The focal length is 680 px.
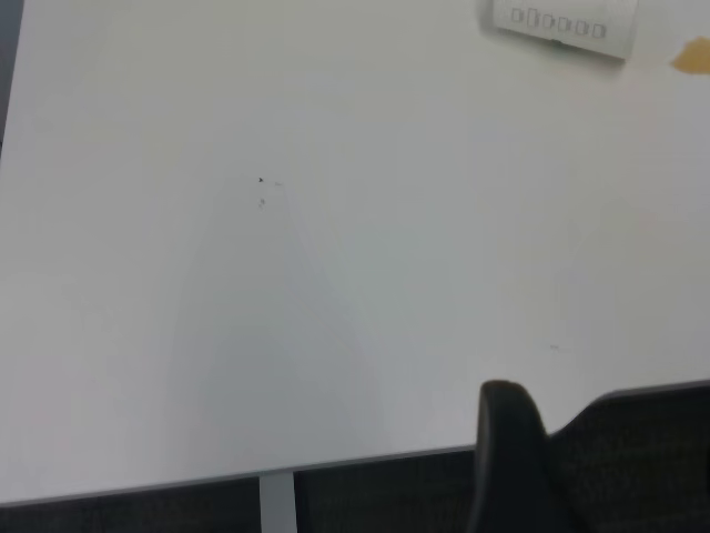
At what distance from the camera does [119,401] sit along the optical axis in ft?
1.595

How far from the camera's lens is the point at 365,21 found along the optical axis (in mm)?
635

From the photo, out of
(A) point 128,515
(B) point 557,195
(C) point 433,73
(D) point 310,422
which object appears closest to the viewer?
(D) point 310,422

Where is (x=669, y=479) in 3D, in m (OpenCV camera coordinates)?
(0.567, 0.378, 1.268)

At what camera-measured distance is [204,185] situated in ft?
1.848

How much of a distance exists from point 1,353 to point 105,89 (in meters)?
0.250

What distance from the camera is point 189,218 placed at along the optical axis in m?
0.550

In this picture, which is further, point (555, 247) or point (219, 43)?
point (219, 43)

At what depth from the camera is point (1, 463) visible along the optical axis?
471 millimetres

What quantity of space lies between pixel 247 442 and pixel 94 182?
0.259m

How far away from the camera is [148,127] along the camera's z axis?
0.592 meters

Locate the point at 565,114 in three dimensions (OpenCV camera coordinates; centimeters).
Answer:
(17.2, -13.6, 58.0)

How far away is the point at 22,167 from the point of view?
57.8cm

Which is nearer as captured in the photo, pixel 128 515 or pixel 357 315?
pixel 357 315

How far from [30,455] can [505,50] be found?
0.503 meters

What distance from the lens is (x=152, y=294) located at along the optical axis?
522 millimetres

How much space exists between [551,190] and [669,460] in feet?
3.092

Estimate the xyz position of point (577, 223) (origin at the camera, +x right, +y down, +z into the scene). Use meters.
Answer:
(0.168, -0.040, 0.533)

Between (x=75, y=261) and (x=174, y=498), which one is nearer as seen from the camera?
(x=75, y=261)

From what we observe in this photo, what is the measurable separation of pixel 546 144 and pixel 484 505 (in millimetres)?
520

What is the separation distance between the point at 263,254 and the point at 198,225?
0.200ft

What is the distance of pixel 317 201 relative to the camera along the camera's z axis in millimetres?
552

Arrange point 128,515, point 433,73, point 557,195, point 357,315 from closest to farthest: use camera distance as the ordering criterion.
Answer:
point 357,315
point 557,195
point 433,73
point 128,515
